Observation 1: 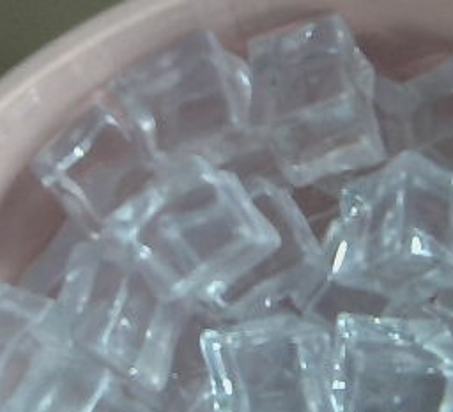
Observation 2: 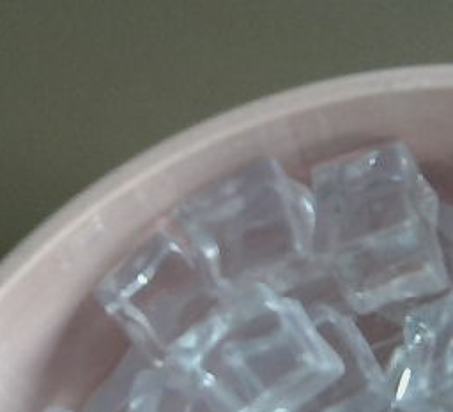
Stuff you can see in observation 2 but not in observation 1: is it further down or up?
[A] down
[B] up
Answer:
B
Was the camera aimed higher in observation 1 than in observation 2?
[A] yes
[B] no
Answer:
B
